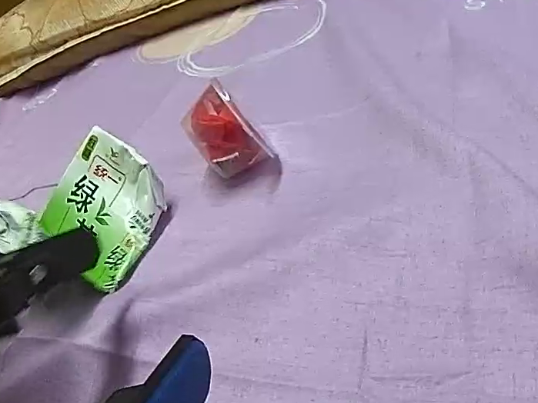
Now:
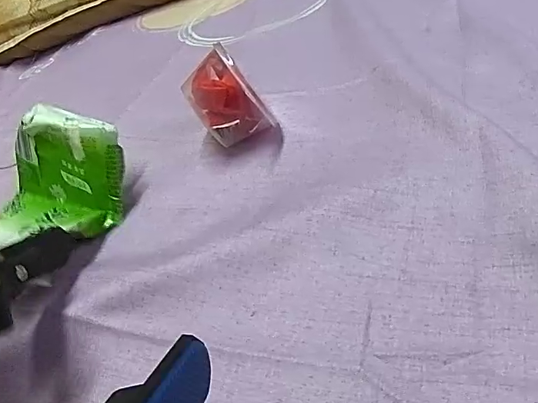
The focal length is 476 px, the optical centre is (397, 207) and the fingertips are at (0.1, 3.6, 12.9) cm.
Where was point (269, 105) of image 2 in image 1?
[267, 137]
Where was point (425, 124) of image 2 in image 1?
[416, 152]
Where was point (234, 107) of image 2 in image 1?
[232, 141]
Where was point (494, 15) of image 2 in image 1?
[484, 37]
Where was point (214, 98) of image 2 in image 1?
[212, 133]
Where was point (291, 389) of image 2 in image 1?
out of view
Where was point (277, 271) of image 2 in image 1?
[278, 300]
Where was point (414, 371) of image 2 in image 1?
[408, 391]
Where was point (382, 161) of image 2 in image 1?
[375, 189]
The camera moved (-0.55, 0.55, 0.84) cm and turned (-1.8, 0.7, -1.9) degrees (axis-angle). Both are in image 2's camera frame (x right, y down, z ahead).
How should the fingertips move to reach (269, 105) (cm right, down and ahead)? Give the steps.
In image 1: (267, 137)
Lens distortion: too large to triangulate
Depth ≈ 25.7 cm
Right of the camera ≈ -7.2 cm
Down from the camera ≈ -5.8 cm
Offset = (right, down, depth) - fingertips = (-7.2, -5.8, 25.7) - (0.1, 3.6, 12.9) = (-7.3, -9.4, 12.8) cm
If I closed now, would that point be between the fingertips? no
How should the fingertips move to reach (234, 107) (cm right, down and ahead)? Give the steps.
In image 1: (232, 141)
Lens distortion: too large to triangulate
Depth ≈ 22.0 cm
Right of the camera ≈ -8.0 cm
Down from the camera ≈ -4.9 cm
Offset = (right, down, depth) - fingertips = (-8.0, -4.9, 22.0) - (0.1, 3.6, 12.9) = (-8.1, -8.5, 9.1) cm
If I closed now, would that point be between the fingertips? no
